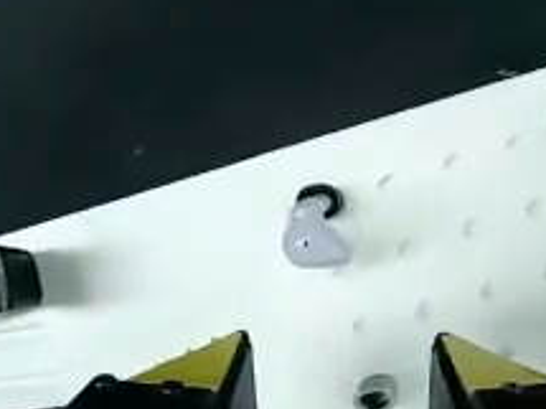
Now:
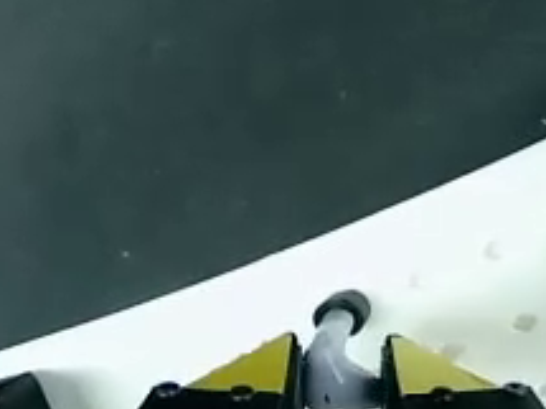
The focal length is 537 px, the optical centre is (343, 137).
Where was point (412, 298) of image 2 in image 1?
[378, 196]
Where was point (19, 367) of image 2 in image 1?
[20, 245]
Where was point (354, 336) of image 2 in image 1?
[325, 224]
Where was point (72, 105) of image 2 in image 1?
[107, 24]
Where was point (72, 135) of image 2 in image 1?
[103, 49]
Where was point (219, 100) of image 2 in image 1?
[237, 28]
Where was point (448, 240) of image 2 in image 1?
[411, 150]
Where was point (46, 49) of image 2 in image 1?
out of view
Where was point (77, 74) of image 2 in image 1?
out of view
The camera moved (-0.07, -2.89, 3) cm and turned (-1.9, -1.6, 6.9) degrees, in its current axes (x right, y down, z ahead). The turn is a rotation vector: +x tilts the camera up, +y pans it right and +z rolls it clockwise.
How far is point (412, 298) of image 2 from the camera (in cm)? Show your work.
Same point in image 1: (378, 196)
Lens distortion: too large to triangulate
Estimated depth ~ 12.8 cm
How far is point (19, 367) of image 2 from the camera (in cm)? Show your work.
Same point in image 1: (20, 245)
Lens distortion: too large to triangulate
Estimated depth ~ 15.4 cm
